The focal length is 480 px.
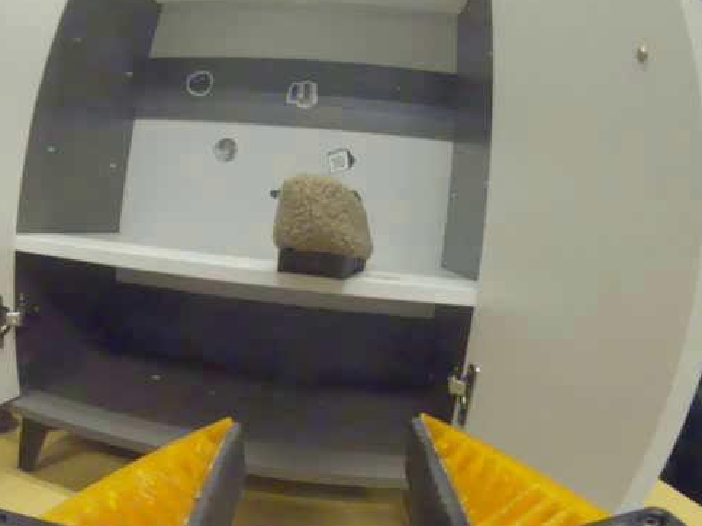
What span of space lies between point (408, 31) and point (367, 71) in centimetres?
10.2

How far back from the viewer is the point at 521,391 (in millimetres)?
259

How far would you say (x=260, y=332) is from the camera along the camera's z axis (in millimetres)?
640

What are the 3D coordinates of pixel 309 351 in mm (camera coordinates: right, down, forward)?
(-57, 142, 642)

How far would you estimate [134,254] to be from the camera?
37.3 cm

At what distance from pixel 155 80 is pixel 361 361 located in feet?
1.894

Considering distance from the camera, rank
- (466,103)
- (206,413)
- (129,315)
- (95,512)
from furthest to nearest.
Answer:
(129,315), (466,103), (206,413), (95,512)

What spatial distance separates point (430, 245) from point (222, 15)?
52.1 cm

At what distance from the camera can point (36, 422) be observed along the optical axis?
399 mm

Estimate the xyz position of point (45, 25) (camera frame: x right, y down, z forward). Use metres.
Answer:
(-0.318, -0.283, 0.345)

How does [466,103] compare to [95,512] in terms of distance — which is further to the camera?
[466,103]

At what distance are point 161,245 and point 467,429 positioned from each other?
0.521 metres

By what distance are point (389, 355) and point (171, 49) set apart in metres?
0.627

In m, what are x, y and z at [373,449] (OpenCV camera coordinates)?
(0.024, 0.209, 0.423)

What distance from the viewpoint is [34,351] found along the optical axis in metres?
0.424

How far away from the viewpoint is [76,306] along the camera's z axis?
0.522m

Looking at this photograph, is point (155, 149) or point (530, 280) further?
point (155, 149)

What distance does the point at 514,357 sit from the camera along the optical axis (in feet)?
0.918

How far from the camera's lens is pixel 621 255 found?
6.94 inches

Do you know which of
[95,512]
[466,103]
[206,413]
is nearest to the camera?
[95,512]

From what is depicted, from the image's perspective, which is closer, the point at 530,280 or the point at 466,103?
the point at 530,280

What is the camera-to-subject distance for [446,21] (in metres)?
0.611

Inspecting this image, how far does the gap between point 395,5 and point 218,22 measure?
10.95 inches
